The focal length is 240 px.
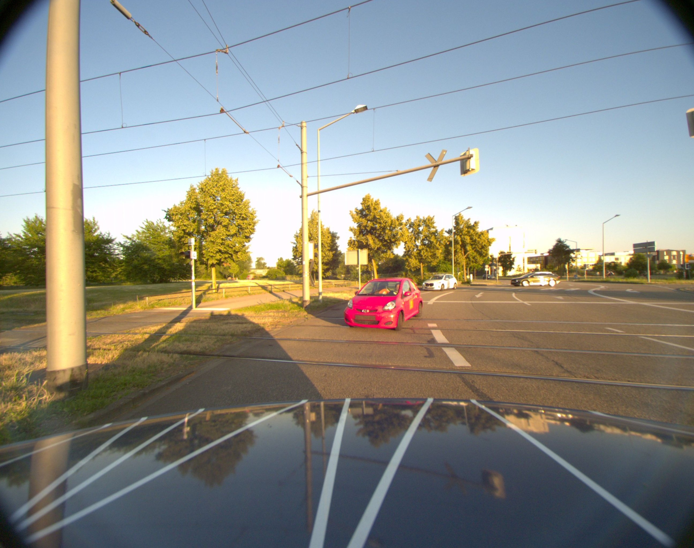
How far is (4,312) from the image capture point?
13143 millimetres

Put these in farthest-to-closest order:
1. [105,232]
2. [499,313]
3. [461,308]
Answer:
[105,232], [461,308], [499,313]

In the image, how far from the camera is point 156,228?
37723 millimetres

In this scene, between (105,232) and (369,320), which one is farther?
(105,232)

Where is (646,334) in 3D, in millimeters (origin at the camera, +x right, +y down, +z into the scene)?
(7336, 1423, 6002)

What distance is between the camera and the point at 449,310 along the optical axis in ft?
35.3

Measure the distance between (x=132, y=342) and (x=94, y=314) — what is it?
8.45 m

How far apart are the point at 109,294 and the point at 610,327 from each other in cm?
2953

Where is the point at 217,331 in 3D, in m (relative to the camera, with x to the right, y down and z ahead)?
(-4.18, 1.74, 7.76)

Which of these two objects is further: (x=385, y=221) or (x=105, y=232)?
(x=105, y=232)

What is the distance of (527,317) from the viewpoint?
8591 millimetres

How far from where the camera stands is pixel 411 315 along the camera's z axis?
7.72m

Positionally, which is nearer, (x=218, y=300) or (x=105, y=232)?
(x=218, y=300)

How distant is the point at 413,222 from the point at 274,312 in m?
25.9

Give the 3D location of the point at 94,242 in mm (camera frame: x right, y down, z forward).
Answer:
(-35452, -4728, 33980)

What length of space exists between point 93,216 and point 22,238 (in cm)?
725

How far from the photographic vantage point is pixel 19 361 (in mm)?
5116

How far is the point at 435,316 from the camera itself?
9.47m

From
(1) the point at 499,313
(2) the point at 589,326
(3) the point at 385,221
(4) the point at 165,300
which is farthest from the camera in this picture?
(3) the point at 385,221

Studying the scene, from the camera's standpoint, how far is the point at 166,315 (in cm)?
1139

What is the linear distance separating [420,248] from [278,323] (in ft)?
79.4

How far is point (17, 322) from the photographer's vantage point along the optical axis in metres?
10.0

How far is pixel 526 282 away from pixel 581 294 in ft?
39.5
